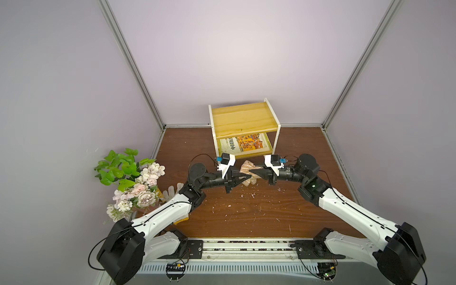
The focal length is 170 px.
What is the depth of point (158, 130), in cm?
126.7
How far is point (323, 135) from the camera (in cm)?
118.7
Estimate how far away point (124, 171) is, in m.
0.608
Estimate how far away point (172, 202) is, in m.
0.547
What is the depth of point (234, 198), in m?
0.904
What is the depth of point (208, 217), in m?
0.850
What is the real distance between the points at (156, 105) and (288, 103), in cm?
87.6
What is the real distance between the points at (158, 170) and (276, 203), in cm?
59.2
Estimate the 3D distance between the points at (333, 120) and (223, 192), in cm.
89.9
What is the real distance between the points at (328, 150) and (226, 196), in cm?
74.8
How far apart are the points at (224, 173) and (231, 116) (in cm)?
31.7
